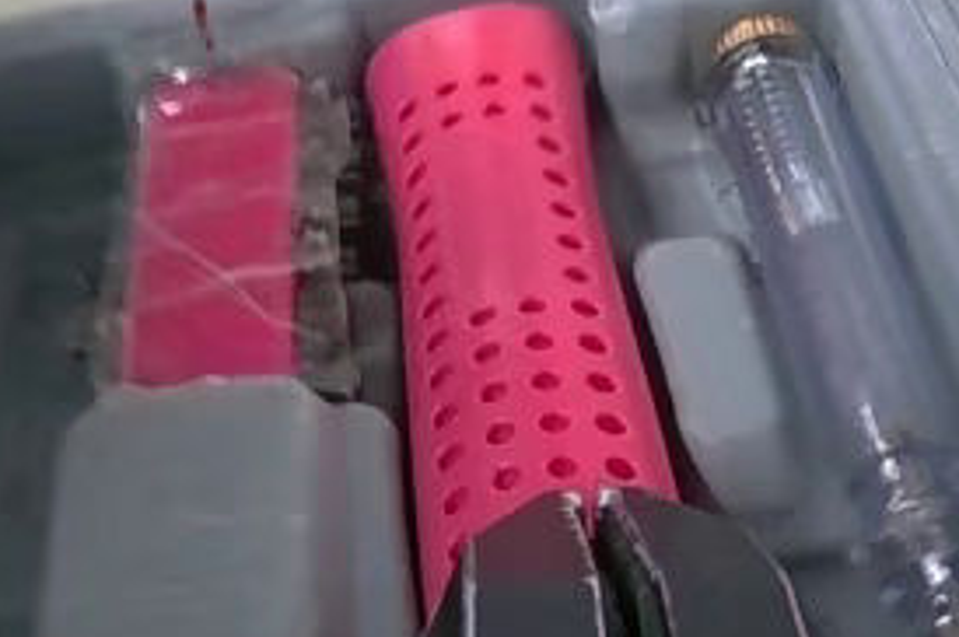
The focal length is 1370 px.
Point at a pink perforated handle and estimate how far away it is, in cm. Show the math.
Position in the image: (516, 285)
Edge pixels: (402, 317), (618, 270)
Apparent size = √((618 - 402)² + (317 - 270)²) = 221 px
Physical size ≈ 2.0 cm
Depth = focal length · physical size / apparent size = 1370 · 2.0 / 221 = 12.4 cm
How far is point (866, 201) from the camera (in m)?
0.117
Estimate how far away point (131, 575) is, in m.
0.100
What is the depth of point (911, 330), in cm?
10.8
